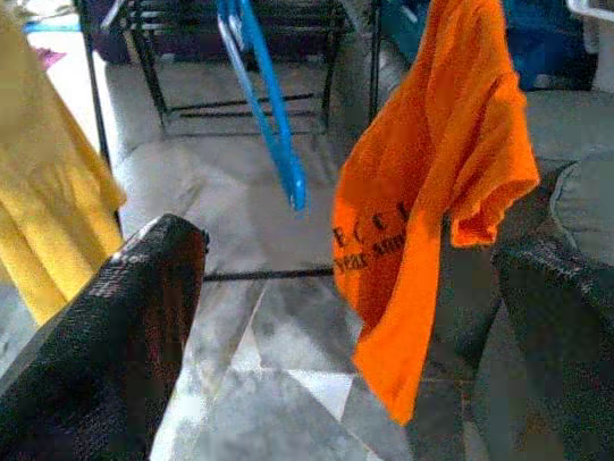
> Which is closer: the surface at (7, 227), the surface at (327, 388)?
the surface at (7, 227)
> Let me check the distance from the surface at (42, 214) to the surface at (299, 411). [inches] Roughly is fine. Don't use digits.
twenty-six inches
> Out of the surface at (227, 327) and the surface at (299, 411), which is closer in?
the surface at (299, 411)
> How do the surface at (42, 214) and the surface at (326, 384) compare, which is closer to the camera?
the surface at (42, 214)
